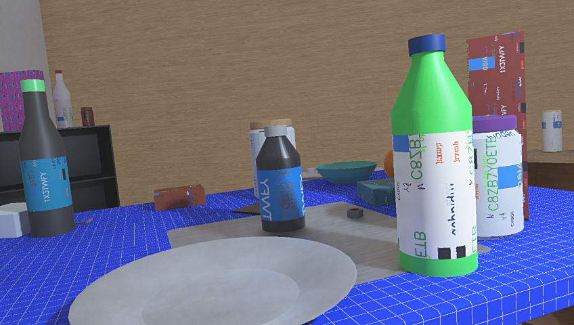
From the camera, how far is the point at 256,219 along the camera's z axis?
0.589 meters

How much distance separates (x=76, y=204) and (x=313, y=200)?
78.75 inches

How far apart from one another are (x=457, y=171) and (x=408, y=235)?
0.223 feet

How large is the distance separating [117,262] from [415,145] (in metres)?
0.338

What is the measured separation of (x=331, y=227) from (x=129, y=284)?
0.255 m

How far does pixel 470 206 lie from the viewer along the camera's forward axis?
1.082ft

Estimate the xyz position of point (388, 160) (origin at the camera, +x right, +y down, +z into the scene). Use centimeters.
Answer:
(19.4, -0.3, 77.0)

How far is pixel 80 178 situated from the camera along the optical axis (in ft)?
6.956

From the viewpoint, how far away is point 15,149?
2.089m

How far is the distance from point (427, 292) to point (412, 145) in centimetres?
11.5

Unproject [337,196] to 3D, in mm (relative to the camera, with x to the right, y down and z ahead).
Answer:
(90, 60, 718)

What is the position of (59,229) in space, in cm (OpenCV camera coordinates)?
(-33.8, 10.0, 59.8)

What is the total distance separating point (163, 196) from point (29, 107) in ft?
0.812

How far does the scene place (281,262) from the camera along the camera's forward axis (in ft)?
1.225

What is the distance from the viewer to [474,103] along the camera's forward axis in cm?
47.7

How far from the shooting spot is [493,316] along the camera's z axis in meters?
0.293

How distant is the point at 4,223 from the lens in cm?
60.3

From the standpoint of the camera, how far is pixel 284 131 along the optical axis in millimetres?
514

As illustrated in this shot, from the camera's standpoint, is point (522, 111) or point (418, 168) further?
point (522, 111)

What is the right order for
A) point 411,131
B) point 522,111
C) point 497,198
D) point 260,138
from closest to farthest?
point 411,131 → point 497,198 → point 522,111 → point 260,138

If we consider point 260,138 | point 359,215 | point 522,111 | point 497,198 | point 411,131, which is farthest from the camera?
point 260,138

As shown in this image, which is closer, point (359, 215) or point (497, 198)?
point (497, 198)
